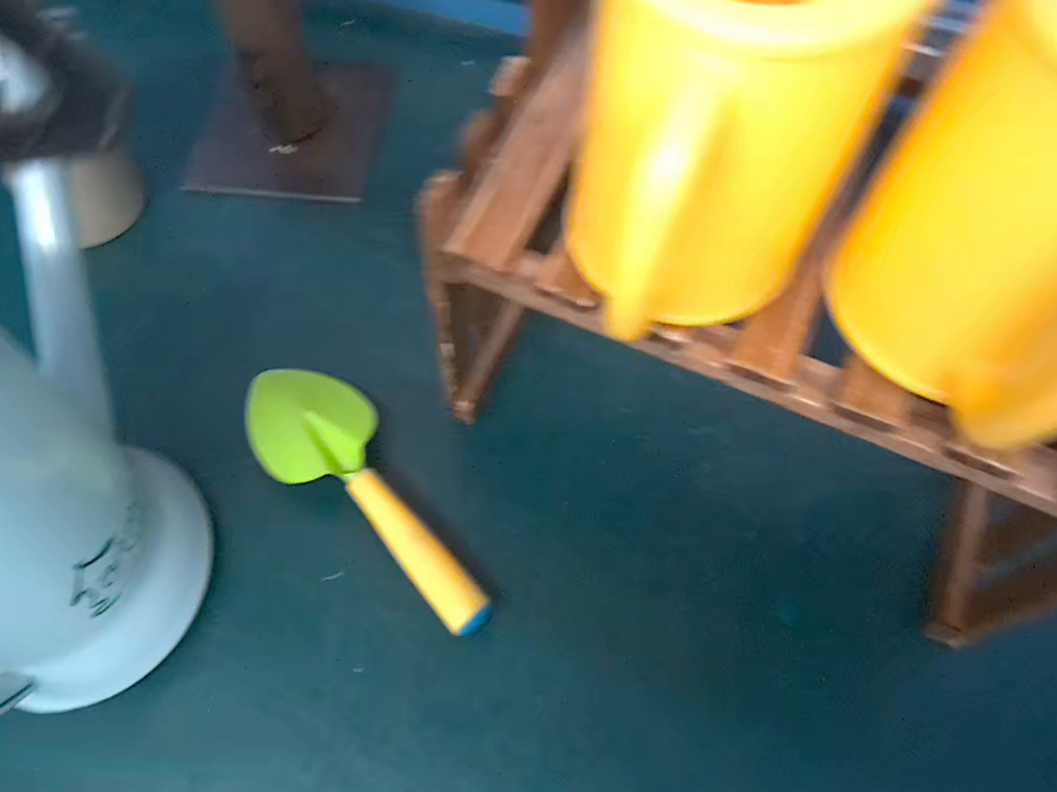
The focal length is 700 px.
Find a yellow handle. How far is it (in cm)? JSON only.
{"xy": [424, 555], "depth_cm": 38.5}
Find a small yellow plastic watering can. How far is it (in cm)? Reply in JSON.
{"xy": [674, 226], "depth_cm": 21.6}
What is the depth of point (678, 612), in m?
0.39
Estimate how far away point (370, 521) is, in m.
0.42
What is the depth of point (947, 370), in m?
0.24
